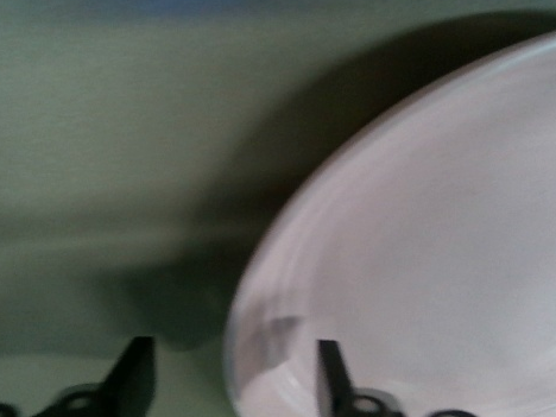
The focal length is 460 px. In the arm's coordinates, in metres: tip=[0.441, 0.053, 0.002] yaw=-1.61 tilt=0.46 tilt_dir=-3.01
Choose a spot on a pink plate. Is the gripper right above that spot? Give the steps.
Pink plate: at (462, 246)
Where the gripper would land: (235, 377)
Gap right in the picture ≈ 0.078 m
Gap up in the picture ≈ 0.046 m
Picture right, in the arm's axes = (cos(yaw), sin(yaw)) = (cos(-1.61), sin(-1.61)) = (-0.039, -0.999)
Picture up, in the arm's axes = (-sin(yaw), cos(yaw)) = (0.999, -0.039)
Move = gap right · picture right + gap up · picture up = 0.078 · (-0.039, -0.999) + 0.046 · (0.999, -0.039) = (0.043, -0.080) m
New position = tip + move = (0.441, 0.053) + (0.043, -0.080) = (0.484, -0.027) m
Distance to move = √(0.043² + (-0.080)²) = 0.091 m
Lined up (within 0.02 m)? 0.091 ≥ 0.02, so no
